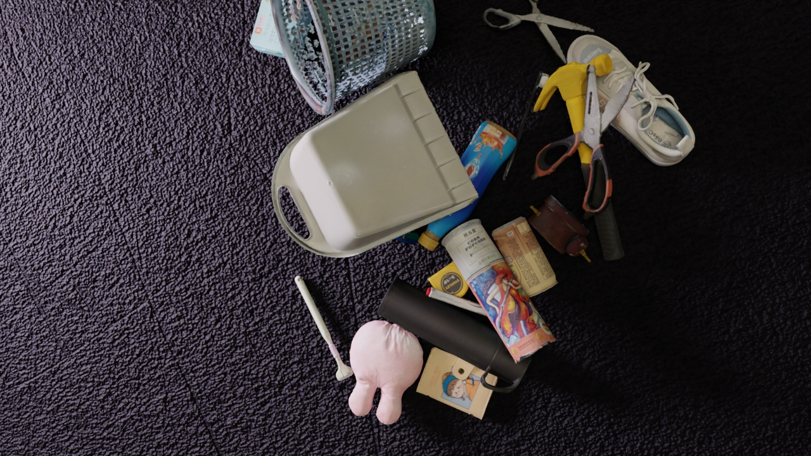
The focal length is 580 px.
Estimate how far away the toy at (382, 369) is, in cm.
94.0
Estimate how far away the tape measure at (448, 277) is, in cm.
93.3
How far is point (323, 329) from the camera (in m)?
0.97
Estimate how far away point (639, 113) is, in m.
0.81
